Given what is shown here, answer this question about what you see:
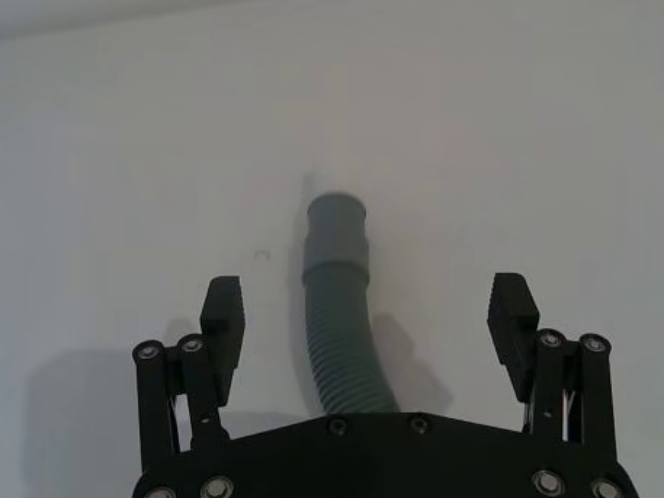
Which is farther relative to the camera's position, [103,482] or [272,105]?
[272,105]

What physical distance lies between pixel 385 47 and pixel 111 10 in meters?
0.174

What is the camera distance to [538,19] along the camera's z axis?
309 mm

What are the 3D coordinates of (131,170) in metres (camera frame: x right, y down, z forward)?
(-0.093, -0.037, 0.266)

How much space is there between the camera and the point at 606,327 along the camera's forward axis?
0.200 m

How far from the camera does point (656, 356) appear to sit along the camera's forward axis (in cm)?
19.2

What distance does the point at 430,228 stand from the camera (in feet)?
0.754

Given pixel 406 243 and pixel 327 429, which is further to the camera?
pixel 406 243

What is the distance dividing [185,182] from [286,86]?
0.253 ft

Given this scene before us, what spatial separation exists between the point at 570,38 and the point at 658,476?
222 mm

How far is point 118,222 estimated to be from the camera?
0.820 feet

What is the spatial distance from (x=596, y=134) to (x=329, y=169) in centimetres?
12.2

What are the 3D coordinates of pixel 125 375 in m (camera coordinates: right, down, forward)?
(-0.079, 0.048, 0.222)

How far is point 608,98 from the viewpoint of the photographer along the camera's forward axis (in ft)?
0.878

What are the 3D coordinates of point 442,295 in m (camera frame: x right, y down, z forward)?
(0.041, 0.017, 0.212)

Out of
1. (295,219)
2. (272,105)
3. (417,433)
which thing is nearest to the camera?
(417,433)

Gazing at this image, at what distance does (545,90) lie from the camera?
27.4cm

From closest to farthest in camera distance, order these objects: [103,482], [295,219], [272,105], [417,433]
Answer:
[417,433], [103,482], [295,219], [272,105]

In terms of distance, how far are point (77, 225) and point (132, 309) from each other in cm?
5.3

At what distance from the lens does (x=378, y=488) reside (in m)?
0.100

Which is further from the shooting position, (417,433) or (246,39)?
(246,39)

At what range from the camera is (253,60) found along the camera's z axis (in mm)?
309

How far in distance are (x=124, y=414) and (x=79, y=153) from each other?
0.438ft
